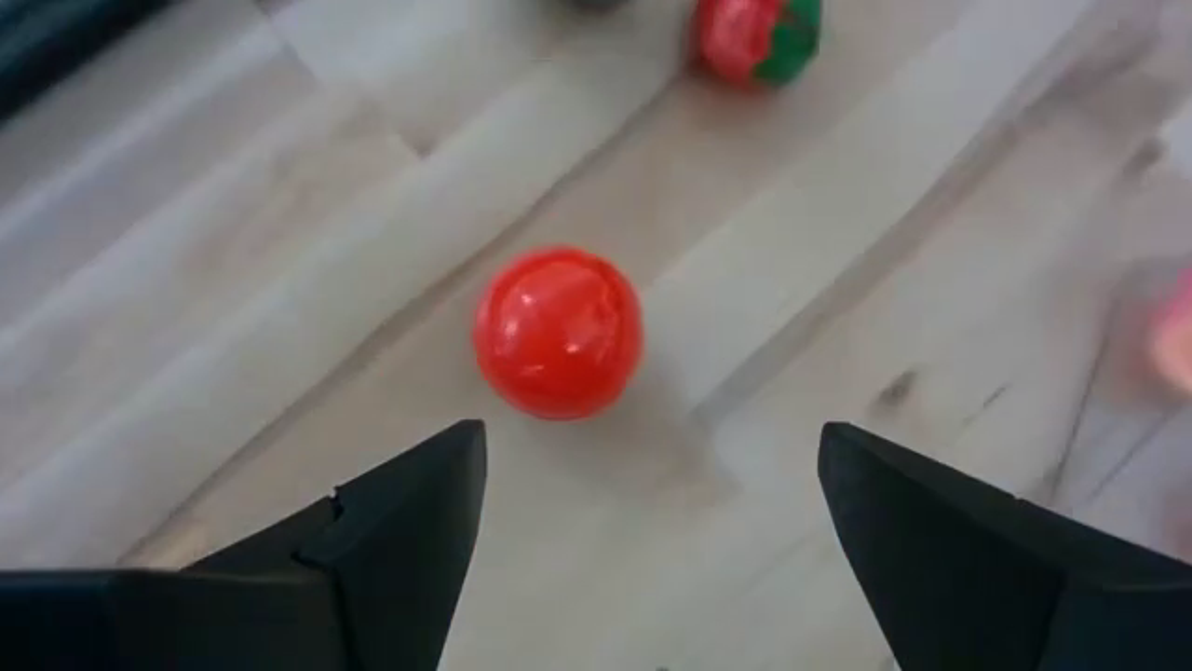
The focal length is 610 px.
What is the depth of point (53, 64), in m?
0.205
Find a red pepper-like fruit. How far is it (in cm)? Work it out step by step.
Location: (755, 34)
Endpoints: (697, 43), (818, 43)
Size in the image = 818 − 697 = 121 px
True size ≈ 4.0 cm
Distance = focal length × true size ÷ size in the image = 610 × 4.0 ÷ 121 = 20.2 cm
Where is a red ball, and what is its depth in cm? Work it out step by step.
Location: (555, 334)
Endpoints: (557, 248), (557, 418)
Size in the image = 418 − 248 = 170 px
True size ≈ 5.1 cm
Distance = focal length × true size ÷ size in the image = 610 × 5.1 ÷ 170 = 18.3 cm
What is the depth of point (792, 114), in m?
0.231
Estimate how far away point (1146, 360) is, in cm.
23.8
